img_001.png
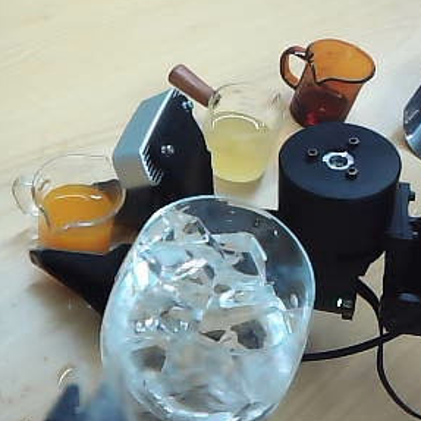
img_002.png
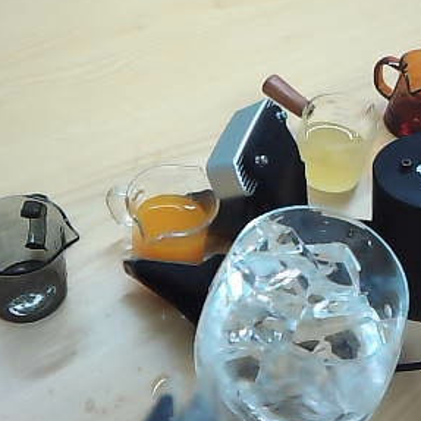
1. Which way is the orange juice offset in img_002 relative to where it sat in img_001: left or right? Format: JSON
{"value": "right"}
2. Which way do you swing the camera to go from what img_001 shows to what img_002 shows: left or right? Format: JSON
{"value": "left"}
